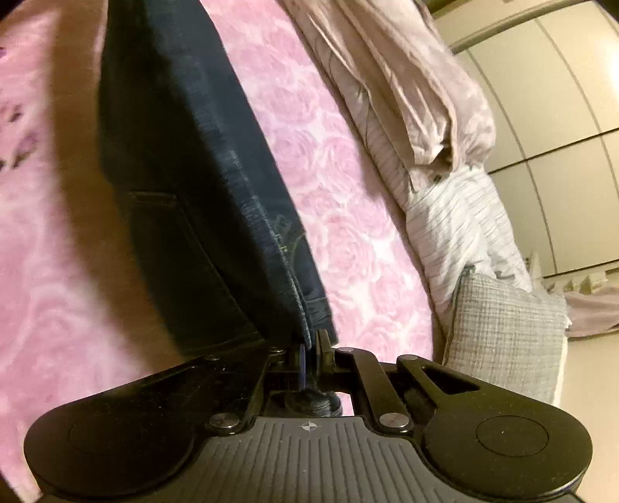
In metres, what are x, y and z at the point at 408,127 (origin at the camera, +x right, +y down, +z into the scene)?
(0.205, -0.263, 0.479)

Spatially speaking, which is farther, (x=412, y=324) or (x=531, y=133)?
(x=531, y=133)

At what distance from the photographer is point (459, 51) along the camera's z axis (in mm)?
1331

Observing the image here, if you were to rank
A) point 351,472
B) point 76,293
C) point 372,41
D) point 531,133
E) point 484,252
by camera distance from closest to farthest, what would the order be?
point 351,472 < point 76,293 < point 372,41 < point 484,252 < point 531,133

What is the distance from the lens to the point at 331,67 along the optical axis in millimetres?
552

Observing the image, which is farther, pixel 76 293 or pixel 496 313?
pixel 496 313

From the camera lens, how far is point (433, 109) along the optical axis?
0.45 meters

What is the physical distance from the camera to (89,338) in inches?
8.56

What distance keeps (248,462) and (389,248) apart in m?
0.56

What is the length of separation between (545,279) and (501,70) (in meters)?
1.38

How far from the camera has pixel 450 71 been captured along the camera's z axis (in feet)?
1.50

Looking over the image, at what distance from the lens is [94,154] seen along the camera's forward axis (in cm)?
26.2

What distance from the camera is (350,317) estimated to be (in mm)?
456

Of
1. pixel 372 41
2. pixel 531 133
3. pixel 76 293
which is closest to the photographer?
pixel 76 293

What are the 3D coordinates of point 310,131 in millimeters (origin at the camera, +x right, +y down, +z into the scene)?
(18, -251, 502)

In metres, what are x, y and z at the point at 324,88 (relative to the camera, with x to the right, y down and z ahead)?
(0.052, -0.404, 0.571)

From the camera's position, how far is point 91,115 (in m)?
0.26

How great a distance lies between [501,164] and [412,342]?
5.257 ft

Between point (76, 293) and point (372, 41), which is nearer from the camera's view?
point (76, 293)

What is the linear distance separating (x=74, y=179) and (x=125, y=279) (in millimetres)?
136

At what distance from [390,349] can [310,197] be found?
0.31 m

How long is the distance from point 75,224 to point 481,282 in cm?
72.3

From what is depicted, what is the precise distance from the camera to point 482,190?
76.4cm
